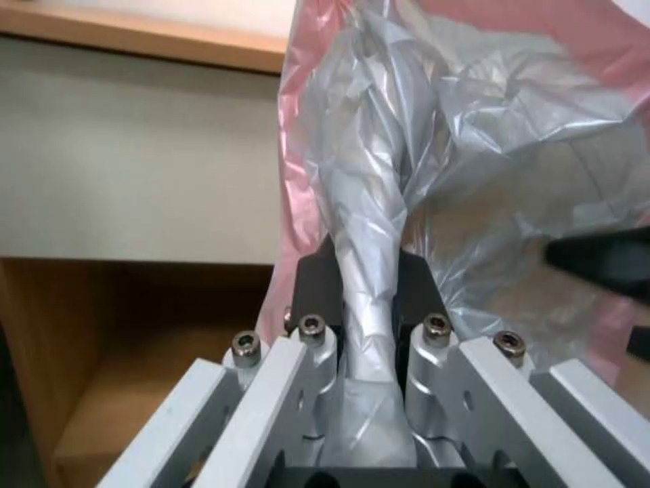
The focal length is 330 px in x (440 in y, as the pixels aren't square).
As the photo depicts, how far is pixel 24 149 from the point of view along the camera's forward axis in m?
0.274

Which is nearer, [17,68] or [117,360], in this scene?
[17,68]

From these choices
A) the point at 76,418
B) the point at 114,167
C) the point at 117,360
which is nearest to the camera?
the point at 114,167

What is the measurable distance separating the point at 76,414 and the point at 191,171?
1.088 ft

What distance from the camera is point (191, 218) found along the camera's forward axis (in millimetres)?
319

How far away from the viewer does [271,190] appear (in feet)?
1.066

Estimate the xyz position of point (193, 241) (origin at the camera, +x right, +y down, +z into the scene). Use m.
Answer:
(-0.129, -0.002, 0.327)

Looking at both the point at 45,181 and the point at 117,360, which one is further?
the point at 117,360

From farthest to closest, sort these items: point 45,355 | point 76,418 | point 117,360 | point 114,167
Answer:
point 117,360, point 76,418, point 45,355, point 114,167

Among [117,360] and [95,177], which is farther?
[117,360]

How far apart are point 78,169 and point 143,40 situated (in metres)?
0.110

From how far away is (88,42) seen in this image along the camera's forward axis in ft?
0.798

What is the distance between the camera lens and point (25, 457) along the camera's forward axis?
44.5 cm

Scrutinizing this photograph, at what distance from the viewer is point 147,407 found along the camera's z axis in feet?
1.518

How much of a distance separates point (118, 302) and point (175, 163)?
373 millimetres

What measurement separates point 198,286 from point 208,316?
75 millimetres

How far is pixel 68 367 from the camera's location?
422 mm

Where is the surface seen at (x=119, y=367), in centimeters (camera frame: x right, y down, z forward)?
(-31.3, 14.2, 50.1)

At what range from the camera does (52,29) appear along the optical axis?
237 mm

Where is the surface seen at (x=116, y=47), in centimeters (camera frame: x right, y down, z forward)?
(-15.7, -11.1, 24.8)

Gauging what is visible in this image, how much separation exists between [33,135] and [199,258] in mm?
152

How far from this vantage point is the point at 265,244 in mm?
342

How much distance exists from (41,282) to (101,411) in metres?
0.164
